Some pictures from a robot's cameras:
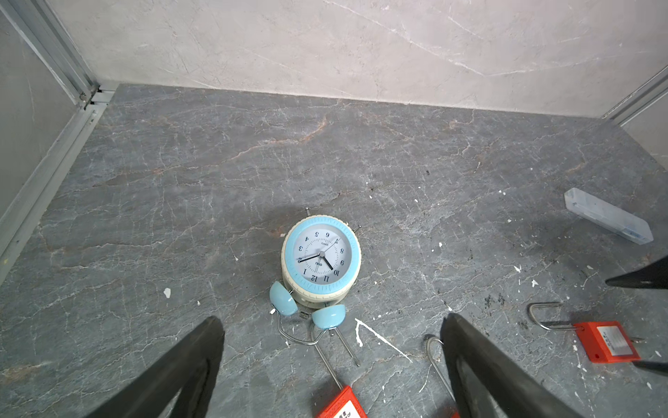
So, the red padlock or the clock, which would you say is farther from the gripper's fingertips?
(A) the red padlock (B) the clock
A
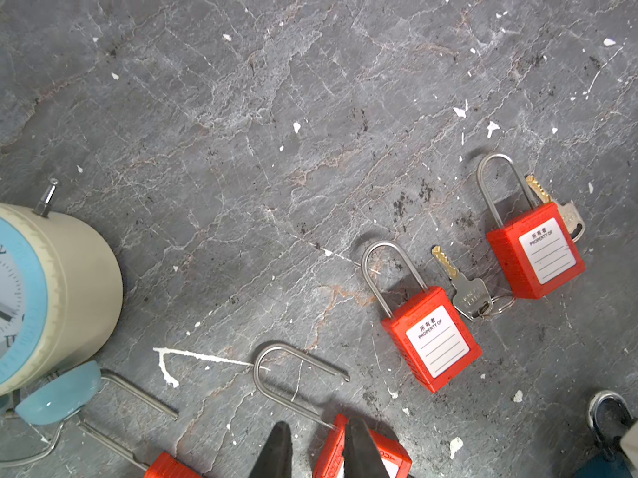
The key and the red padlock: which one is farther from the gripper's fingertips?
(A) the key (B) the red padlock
A
